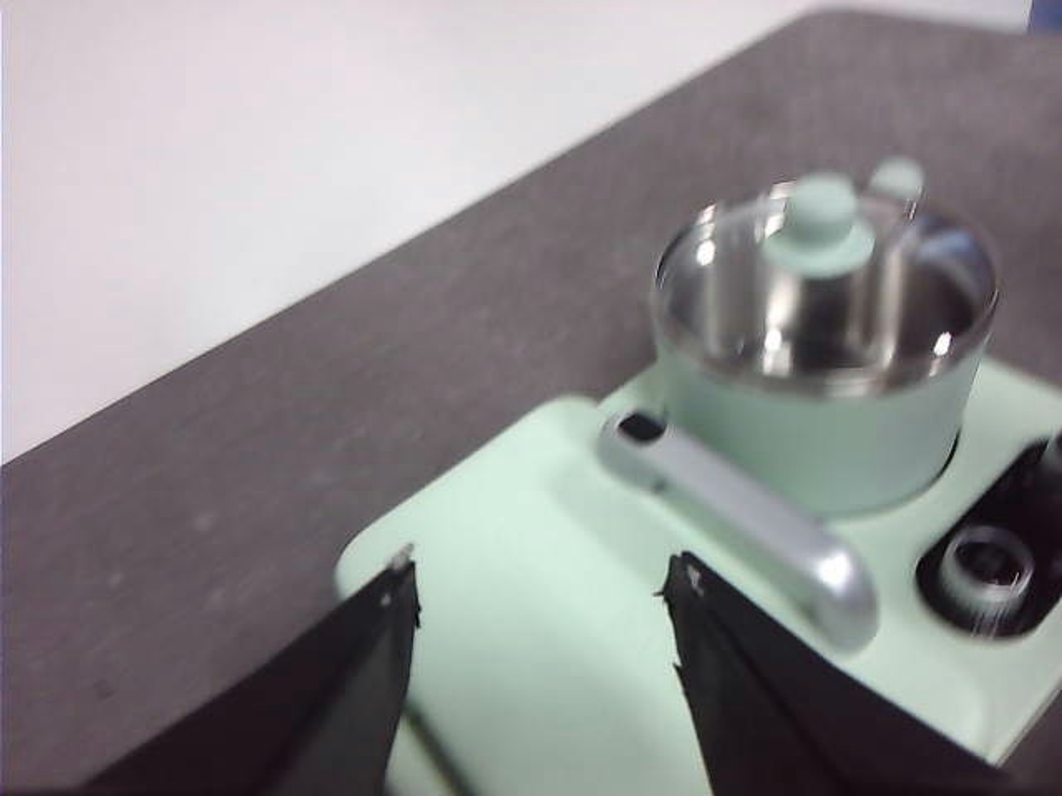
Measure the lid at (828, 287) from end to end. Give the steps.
Physical span ≈ 16.4 cm
Edge pixels: (664, 334), (982, 245)
Apparent span = sqrt((982 - 664)^2 + (334 - 245)^2) = 330 px
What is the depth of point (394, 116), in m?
0.699
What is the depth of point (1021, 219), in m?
0.612
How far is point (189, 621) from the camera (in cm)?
46.8
